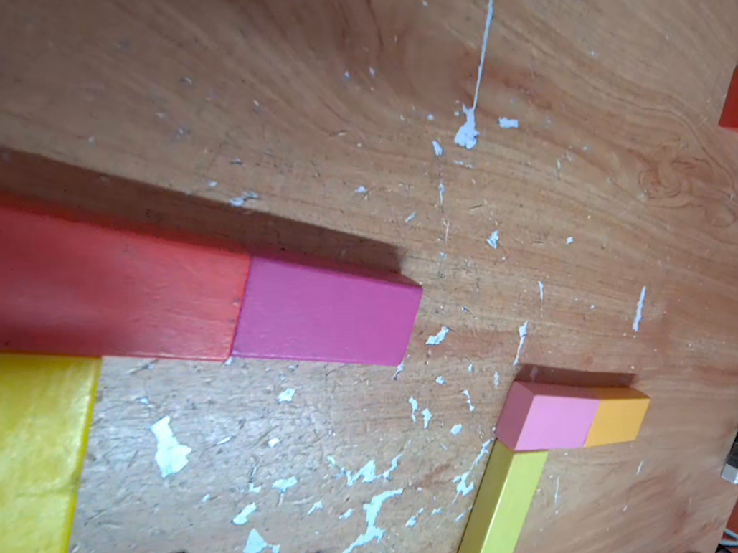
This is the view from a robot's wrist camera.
- Which of these is closer to the viewer: the long yellow block at (10, 406) or the magenta block at (320, 310)?
- The long yellow block
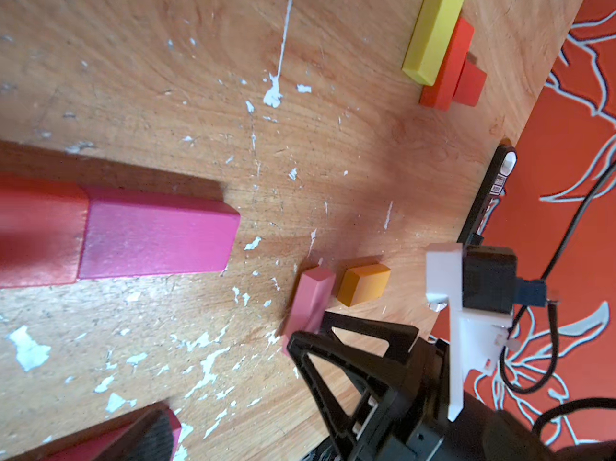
- Which of these is closer to the viewer: the long yellow block at (434, 42) or the pink block at (150, 233)?
- The pink block
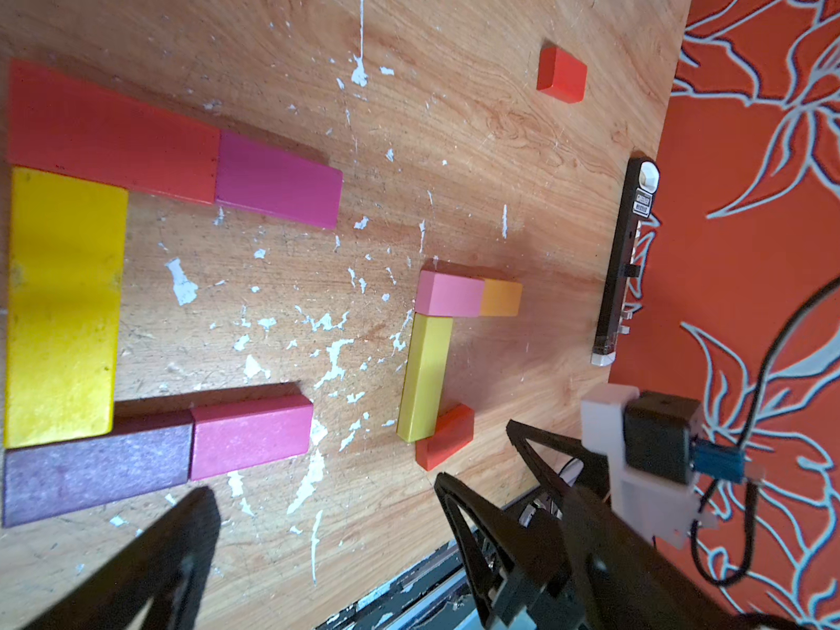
- Which of these is closer to the viewer: the long yellow block at (69, 215) or the purple block at (269, 182)?
- The long yellow block
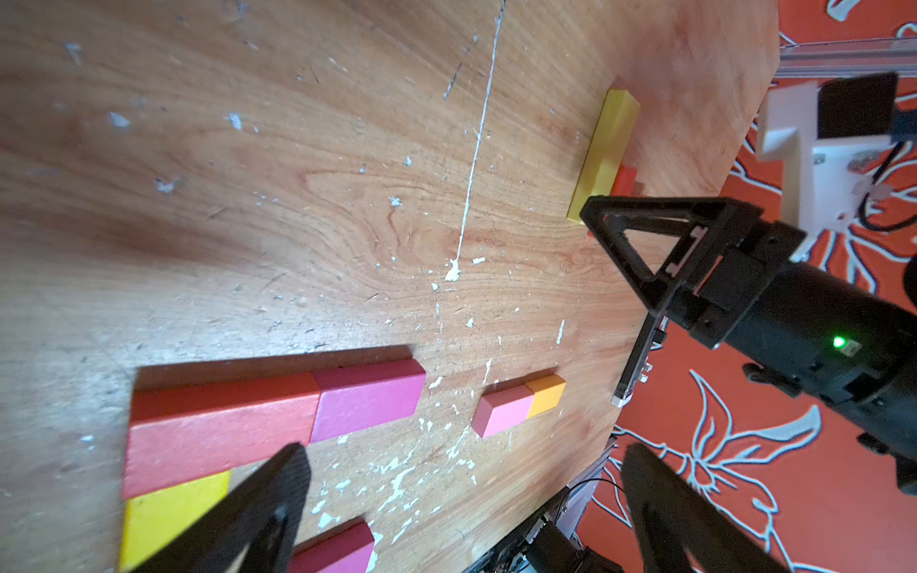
- Which of these is closer to the viewer: the red block at (202, 430) or the pink block at (370, 395)?
- The red block
